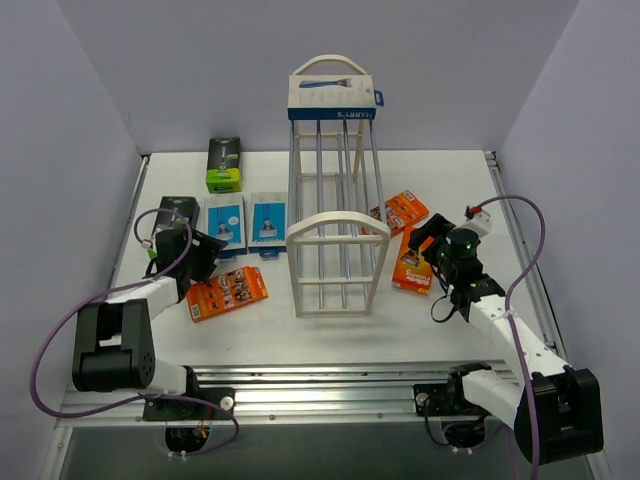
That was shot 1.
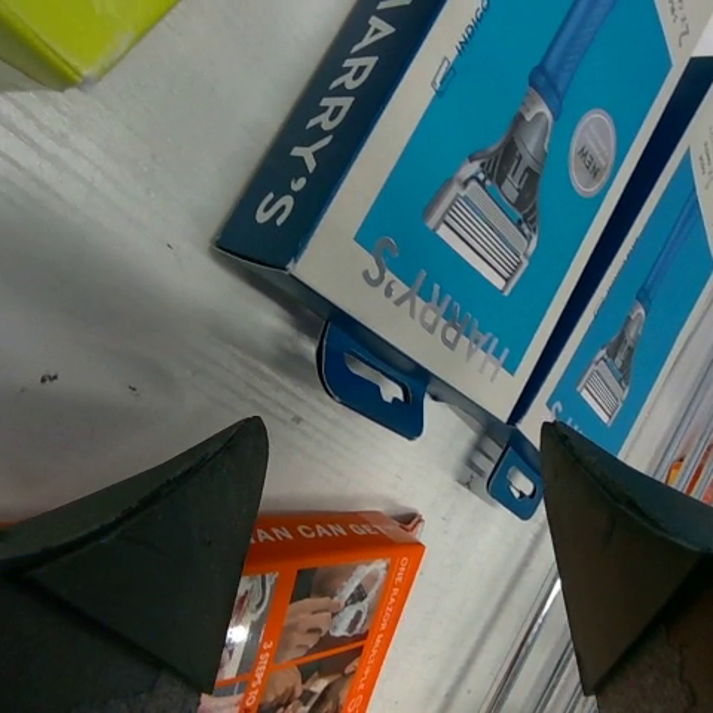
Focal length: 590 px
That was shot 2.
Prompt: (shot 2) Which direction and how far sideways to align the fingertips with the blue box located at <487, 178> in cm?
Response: right 2.2 centimeters

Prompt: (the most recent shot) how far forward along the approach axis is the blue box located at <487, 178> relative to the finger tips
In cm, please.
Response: around 6.2 centimeters

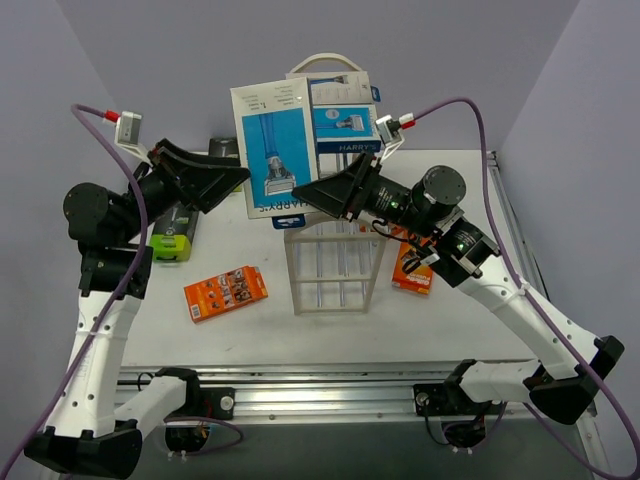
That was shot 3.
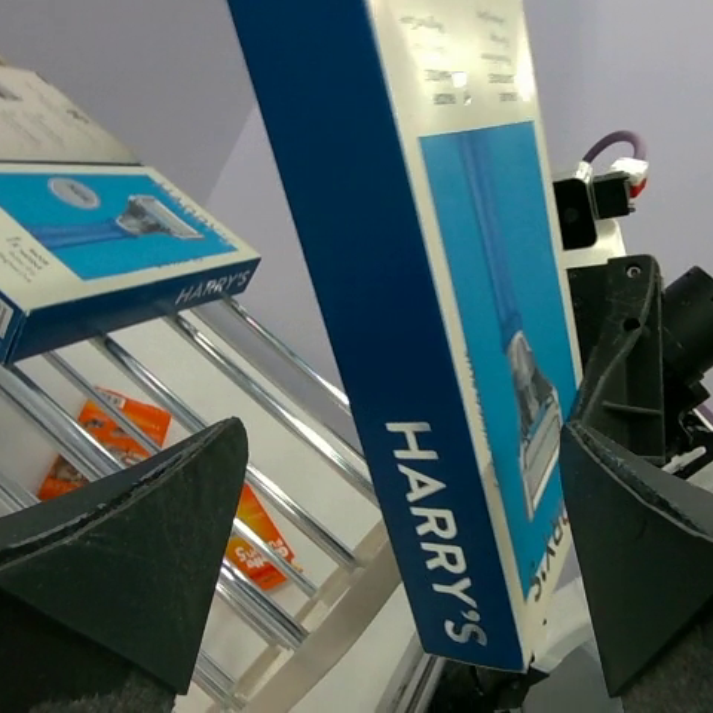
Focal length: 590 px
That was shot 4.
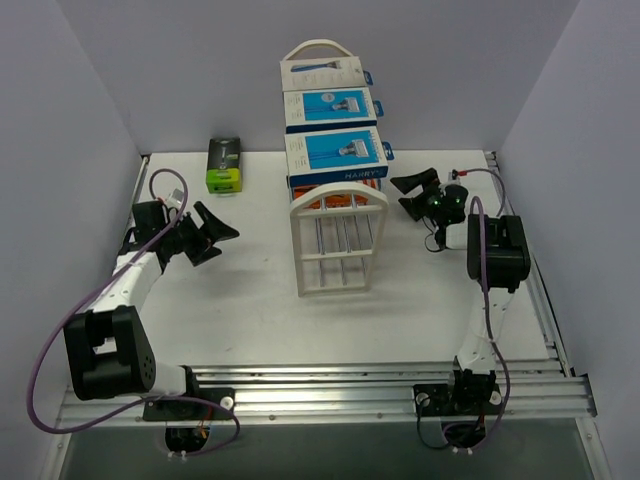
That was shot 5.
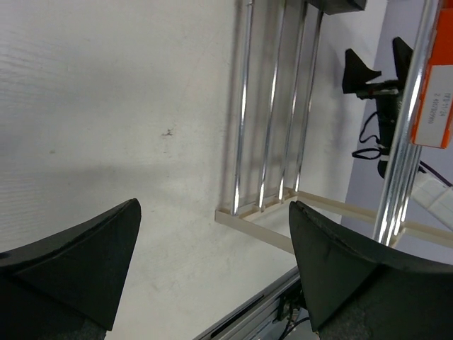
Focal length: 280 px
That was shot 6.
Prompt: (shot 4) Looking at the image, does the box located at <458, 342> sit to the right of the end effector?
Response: yes

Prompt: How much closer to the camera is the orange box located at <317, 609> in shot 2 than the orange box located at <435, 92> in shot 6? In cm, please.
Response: 3.6 centimeters

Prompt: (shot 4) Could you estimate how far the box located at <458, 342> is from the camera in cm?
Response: around 14.3 centimeters

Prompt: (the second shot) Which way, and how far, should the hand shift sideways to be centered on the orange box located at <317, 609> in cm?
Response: left 2.7 centimeters

